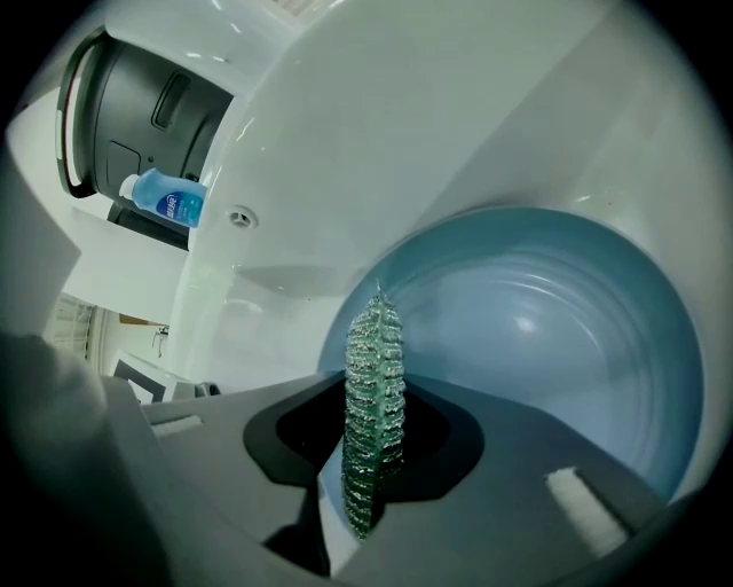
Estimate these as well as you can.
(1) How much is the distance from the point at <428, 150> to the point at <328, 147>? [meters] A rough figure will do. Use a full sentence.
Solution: The direct distance between the point at <428, 150> and the point at <328, 147> works out to 0.05 meters.
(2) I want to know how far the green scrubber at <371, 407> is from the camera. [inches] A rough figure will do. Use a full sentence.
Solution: The estimated depth of the green scrubber at <371, 407> from the camera is 3 inches.
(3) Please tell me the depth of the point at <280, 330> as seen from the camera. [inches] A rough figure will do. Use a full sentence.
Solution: In camera coordinates, the point at <280, 330> has a depth of 8 inches.
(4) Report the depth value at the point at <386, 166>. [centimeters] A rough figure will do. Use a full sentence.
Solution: The distance from the camera to the point at <386, 166> is 8 centimeters.
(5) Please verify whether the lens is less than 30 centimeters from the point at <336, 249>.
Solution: Yep.
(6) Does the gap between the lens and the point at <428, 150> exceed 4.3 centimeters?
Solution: Yep.
